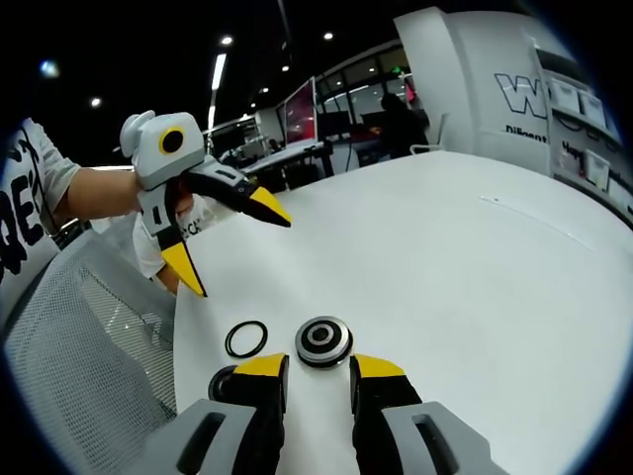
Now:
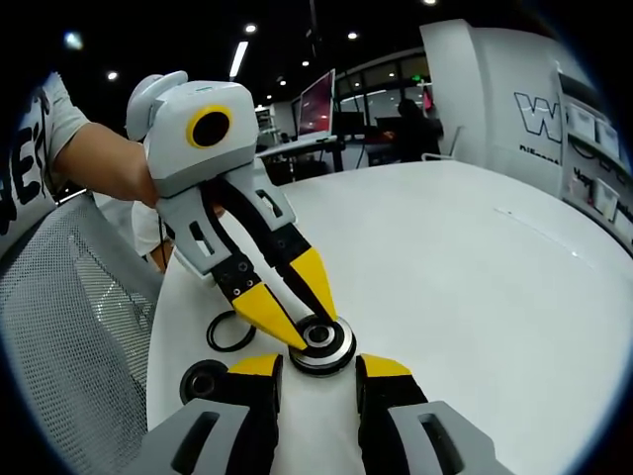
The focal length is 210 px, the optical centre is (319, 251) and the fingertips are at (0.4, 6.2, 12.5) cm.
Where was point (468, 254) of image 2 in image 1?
[456, 247]
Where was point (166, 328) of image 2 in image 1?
[186, 342]
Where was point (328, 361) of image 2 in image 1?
[331, 355]
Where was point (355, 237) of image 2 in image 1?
[348, 241]
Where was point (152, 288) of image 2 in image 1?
[166, 307]
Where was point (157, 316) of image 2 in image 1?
[176, 332]
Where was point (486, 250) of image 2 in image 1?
[474, 241]
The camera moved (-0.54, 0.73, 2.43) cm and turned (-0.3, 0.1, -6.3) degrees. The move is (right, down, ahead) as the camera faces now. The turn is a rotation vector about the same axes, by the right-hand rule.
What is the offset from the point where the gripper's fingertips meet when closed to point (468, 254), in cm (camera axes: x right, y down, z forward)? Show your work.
In image 1: (456, 247)
Lens distortion: too large to triangulate
Depth by eye ≈ 20.0 cm
Right of the camera ≈ 17.3 cm
Down from the camera ≈ 0.4 cm
From the fingertips = (right, down, depth) - fingertips = (17.3, 0.4, 20.0) - (0.4, 6.2, 12.5) = (16.9, -5.8, 7.5) cm
If I closed now, would that point be between the fingertips? no
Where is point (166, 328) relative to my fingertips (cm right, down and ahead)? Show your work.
In image 1: (186, 342)
Lens distortion: too large to triangulate
Depth by eye ≈ 15.4 cm
Right of the camera ≈ -14.9 cm
Down from the camera ≈ 7.5 cm
From the fingertips = (right, down, depth) - fingertips = (-14.9, 7.5, 15.4) - (0.4, 6.2, 12.5) = (-15.3, 1.3, 2.9) cm
If I closed now, would that point be between the fingertips? no
